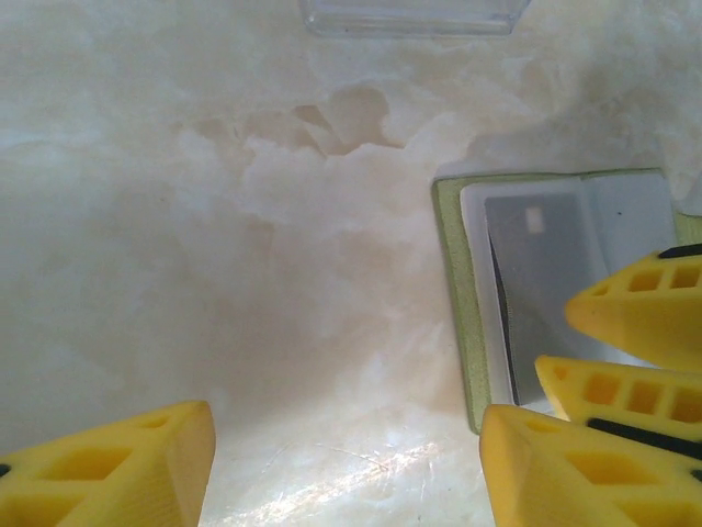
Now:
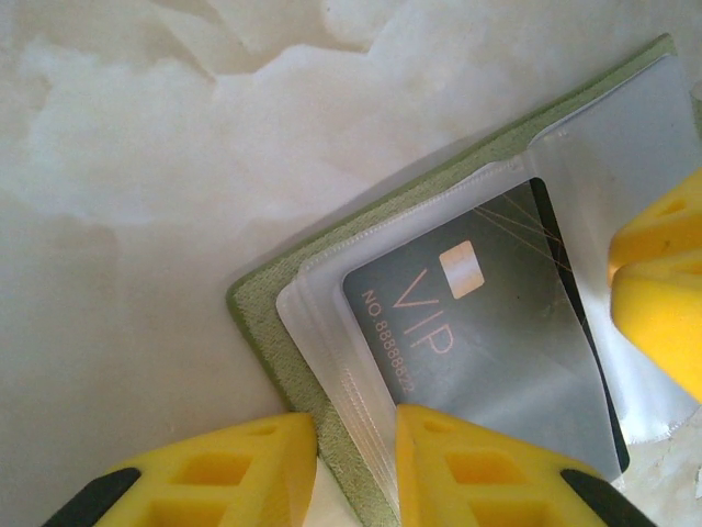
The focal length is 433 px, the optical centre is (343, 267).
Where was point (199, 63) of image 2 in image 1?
[319, 148]
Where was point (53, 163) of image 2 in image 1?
[251, 189]
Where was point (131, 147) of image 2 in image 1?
[285, 185]
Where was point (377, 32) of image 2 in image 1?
[409, 138]
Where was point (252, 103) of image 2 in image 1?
[343, 170]
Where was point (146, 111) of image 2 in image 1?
[294, 169]
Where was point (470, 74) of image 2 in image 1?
[460, 163]
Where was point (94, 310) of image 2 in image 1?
[260, 262]
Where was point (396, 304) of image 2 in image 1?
moved
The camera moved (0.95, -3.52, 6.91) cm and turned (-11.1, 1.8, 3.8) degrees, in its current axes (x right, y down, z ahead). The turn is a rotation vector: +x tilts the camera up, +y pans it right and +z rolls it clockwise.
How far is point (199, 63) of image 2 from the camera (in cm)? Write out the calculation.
Match in image 1: (319, 148)
Lens distortion: small
With the camera's turn undone = (319, 148) rotated by (11.1, -1.8, -3.8) degrees = (292, 54)
Disparity in x = 292 - 199 = 93 px
Pixels from centre = 292 - 343 = -51 px
Depth = (focal length * move right - pixels from centre * move ahead) / disparity = (433 * 0.95 - (-51) * 6.91) / 93 = (411.35 - (-352.41)) / 93 = 763.76 / 93 = 8.2 cm
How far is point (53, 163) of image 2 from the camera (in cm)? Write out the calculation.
Match in image 1: (251, 189)
Lens distortion: small
With the camera's turn undone = (251, 189) rotated by (11.1, -1.8, -3.8) degrees = (223, 104)
Disparity in x = 223 - 53 = 170 px
Pixels from centre = 223 - 343 = -120 px
Depth = (focal length * move right - pixels from centre * move ahead) / disparity = (433 * 0.95 - (-120) * 6.91) / 170 = (411.35 - (-829.2)) / 170 = 1240.55 / 170 = 7.3 cm
